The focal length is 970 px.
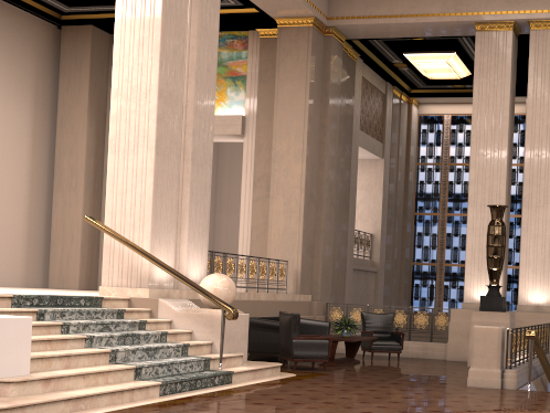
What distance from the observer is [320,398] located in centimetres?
1046

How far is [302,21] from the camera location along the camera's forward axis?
18.8m

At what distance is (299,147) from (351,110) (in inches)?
116

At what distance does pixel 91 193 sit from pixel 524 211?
8813 mm

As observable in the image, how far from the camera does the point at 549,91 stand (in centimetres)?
1767

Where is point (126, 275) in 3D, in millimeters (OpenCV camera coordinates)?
(-1957, 926, 13167)

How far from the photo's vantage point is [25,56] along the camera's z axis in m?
20.0

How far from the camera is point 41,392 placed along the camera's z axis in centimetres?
871

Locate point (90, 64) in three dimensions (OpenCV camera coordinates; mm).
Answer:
(-3705, -2846, 20490)

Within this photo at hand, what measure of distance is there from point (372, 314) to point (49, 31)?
29.6 feet

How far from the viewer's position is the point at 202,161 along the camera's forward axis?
14495mm

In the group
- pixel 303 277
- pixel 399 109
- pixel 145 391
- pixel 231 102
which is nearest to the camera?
pixel 145 391

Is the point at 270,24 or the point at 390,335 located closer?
the point at 390,335

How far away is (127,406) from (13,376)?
1088 mm

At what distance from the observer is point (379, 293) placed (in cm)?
2350

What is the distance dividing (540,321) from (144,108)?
26.9ft

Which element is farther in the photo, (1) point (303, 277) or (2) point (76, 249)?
(2) point (76, 249)

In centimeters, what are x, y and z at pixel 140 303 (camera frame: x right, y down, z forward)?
(-176, 128, 1301)

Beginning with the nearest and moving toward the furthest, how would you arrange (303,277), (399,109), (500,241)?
(500,241) → (303,277) → (399,109)

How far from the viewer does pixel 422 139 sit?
85.4ft

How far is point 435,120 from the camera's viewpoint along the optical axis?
2595 cm

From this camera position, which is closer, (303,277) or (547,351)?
(547,351)

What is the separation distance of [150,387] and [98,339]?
3.56 ft
